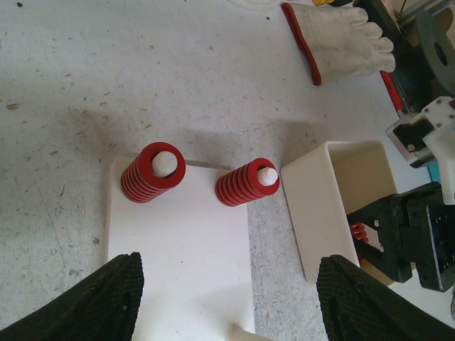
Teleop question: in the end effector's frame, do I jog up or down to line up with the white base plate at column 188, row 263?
down
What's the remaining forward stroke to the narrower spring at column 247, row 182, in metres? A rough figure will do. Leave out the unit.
0.11
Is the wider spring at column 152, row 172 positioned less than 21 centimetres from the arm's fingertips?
yes
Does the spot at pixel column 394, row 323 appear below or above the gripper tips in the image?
below
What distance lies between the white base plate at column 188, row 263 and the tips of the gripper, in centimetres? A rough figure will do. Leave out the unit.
13
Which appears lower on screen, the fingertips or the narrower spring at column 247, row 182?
the fingertips
